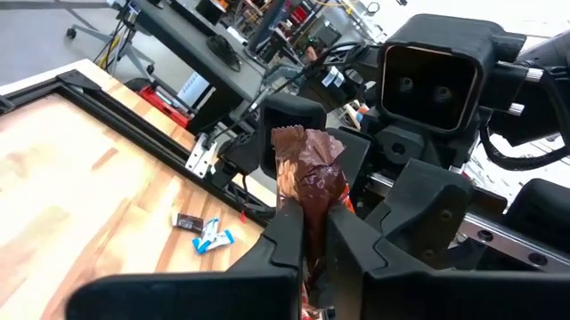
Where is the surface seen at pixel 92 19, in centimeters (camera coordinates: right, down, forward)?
(-173.6, -128.0, 253.5)

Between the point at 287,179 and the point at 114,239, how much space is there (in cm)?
44.2

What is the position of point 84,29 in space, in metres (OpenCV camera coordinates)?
(-1.637, -1.074, 2.296)

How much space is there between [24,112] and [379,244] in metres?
0.62

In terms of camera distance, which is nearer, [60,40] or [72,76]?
[72,76]

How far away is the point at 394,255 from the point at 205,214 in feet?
1.97

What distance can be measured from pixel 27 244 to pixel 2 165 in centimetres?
12.8

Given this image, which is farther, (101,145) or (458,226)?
(101,145)

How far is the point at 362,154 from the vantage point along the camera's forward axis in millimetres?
146

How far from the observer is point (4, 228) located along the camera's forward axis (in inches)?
13.81

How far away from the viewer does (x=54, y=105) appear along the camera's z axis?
528 mm

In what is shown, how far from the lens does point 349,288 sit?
7.7 centimetres

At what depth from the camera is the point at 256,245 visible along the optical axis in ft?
0.23

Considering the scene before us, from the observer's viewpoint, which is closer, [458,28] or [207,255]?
[458,28]

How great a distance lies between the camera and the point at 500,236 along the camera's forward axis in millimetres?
126

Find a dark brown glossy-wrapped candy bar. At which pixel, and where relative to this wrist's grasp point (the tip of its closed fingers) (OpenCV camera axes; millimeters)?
(310, 181), offset (-2, -12, -9)

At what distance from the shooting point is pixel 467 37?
12.3 centimetres

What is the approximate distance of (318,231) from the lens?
0.329 ft
